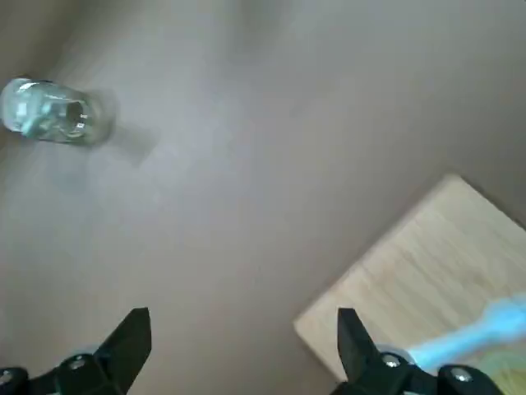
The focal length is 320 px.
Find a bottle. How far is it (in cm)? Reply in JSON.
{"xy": [43, 110], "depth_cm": 44.0}
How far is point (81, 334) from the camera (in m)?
0.50
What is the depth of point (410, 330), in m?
0.34
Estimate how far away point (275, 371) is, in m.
0.40
